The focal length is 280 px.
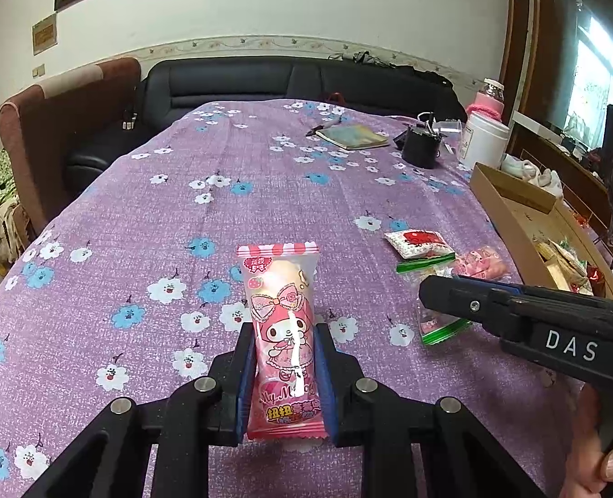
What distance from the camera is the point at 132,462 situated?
4.4 centimetres

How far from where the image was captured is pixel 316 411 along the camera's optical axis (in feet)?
0.323

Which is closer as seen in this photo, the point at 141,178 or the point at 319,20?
the point at 141,178

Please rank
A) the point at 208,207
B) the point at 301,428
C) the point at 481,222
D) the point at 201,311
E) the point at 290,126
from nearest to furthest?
1. the point at 301,428
2. the point at 201,311
3. the point at 208,207
4. the point at 481,222
5. the point at 290,126

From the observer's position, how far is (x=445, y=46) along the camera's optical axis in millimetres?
1260

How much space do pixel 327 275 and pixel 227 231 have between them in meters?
0.093

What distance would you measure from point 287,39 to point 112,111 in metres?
1.055

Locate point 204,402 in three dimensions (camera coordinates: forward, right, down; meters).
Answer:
(0.068, -0.029, 0.044)

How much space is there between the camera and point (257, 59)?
123.3cm

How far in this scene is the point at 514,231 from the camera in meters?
0.247

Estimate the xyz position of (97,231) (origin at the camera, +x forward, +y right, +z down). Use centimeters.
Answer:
(20.3, -18.9, -1.8)

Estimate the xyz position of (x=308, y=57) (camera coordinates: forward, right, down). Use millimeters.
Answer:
(1354, 36, -1119)

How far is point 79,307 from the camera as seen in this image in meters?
0.144

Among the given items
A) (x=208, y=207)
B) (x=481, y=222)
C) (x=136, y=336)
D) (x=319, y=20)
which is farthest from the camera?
(x=319, y=20)

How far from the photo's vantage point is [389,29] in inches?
48.50

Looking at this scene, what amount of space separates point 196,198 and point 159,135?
0.224m

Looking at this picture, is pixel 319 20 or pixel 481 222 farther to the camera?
pixel 319 20

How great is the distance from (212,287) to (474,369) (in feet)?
0.627

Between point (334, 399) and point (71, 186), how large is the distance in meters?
1.413

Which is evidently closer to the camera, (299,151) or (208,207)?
(208,207)

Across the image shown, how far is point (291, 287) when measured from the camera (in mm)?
121

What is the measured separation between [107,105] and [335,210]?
1480 mm

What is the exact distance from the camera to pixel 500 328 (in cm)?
8.6
